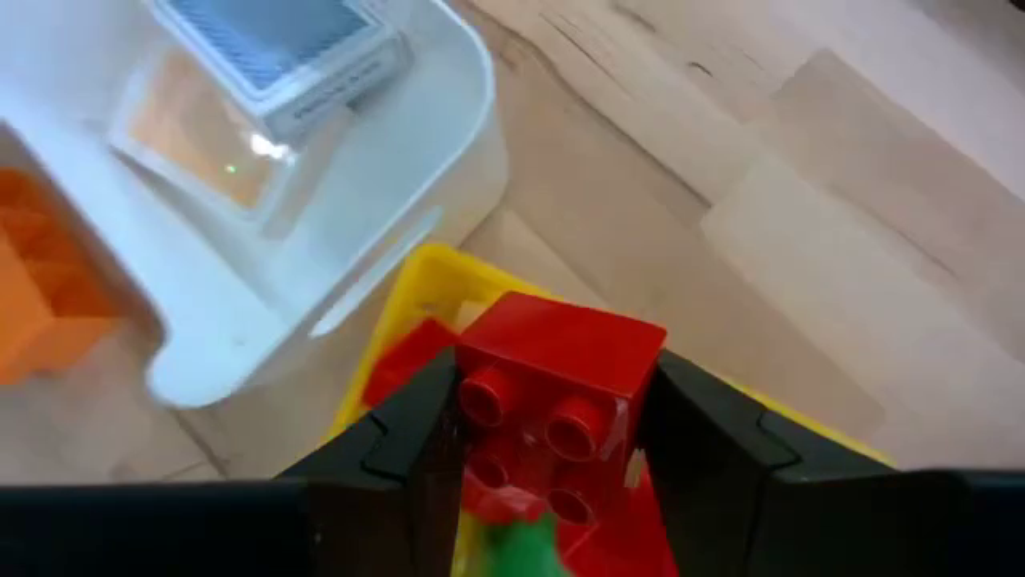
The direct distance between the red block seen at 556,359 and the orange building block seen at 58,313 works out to 24.3 centimetres.
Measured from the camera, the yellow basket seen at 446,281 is 16.6 centimetres away.
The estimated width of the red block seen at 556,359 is 2.9 centimetres.
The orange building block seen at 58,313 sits 22.1 centimetres from the camera.
